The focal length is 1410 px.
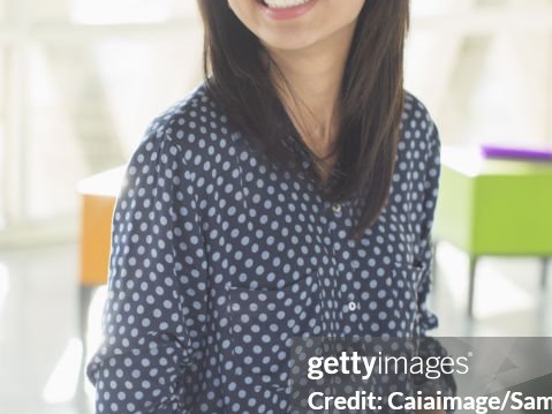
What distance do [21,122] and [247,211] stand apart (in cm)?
513

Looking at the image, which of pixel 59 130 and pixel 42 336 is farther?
pixel 59 130

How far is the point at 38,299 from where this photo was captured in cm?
562

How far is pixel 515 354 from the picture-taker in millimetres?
2170

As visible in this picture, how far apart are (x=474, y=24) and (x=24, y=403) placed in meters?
4.98

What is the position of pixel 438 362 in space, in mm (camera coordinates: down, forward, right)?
(225, 2055, 234)

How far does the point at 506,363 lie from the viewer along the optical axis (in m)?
2.04

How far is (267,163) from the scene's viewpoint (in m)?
1.79

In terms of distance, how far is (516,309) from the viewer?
5.63 m

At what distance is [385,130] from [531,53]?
7344mm

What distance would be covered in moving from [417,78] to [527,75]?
0.75 metres

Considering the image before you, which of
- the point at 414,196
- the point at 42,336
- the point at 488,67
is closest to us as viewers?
the point at 414,196

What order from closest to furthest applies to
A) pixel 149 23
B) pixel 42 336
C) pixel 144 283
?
pixel 144 283, pixel 42 336, pixel 149 23

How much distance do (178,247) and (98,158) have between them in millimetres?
5733

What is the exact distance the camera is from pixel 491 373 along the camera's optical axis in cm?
203

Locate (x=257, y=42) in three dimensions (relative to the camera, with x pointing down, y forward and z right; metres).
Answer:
(-0.22, 1.89, -0.02)

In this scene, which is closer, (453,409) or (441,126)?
(453,409)

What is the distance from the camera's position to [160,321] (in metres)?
1.70

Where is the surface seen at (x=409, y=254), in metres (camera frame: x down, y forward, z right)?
(0.07, 1.97, 0.18)

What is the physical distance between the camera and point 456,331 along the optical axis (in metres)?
5.29

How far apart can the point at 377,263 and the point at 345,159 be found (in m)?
0.15

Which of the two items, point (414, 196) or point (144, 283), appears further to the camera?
point (414, 196)

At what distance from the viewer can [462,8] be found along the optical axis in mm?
8786
